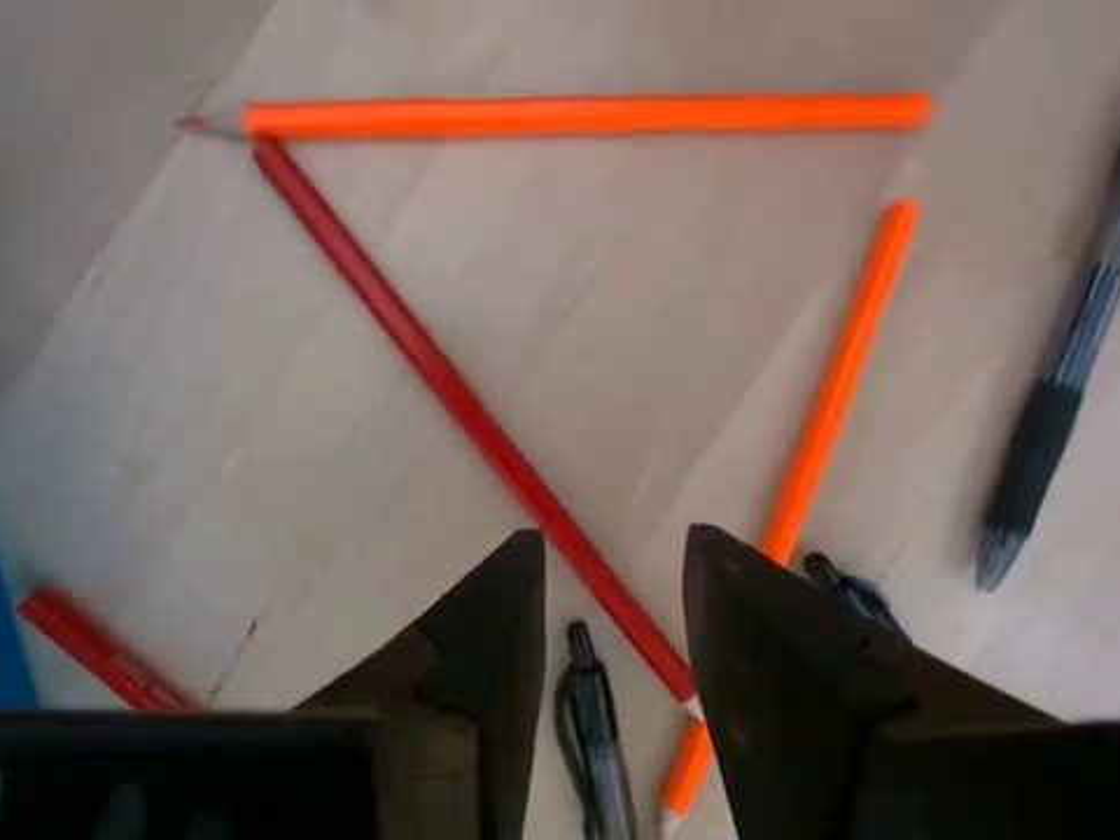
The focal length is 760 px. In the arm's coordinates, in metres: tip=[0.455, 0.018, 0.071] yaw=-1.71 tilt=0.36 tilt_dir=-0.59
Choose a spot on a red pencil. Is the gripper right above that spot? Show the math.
Red pencil: pixel (451, 400)
Spot straight below the gripper: (526, 502)
Offset right in the picture ~ -0.016 m
Offset up in the picture ~ 0.024 m
Picture right, in the arm's axes = (cos(yaw), sin(yaw)) = (cos(-1.71), sin(-1.71)) = (-0.139, -0.990)
Picture up, in the arm's axes = (-sin(yaw), cos(yaw)) = (0.990, -0.139)
Move = offset right * picture right + offset up * picture up = -0.016 * (-0.139, -0.990) + 0.024 * (0.990, -0.139) = (0.026, 0.013) m
Target = tip + move = (0.455, 0.018) + (0.026, 0.013) = (0.481, 0.031) m
Distance to move = sqrt(0.026**2 + 0.013**2) = 0.029 m
Lined up (within 0.02 m)? 0.029 >= 0.02, so no
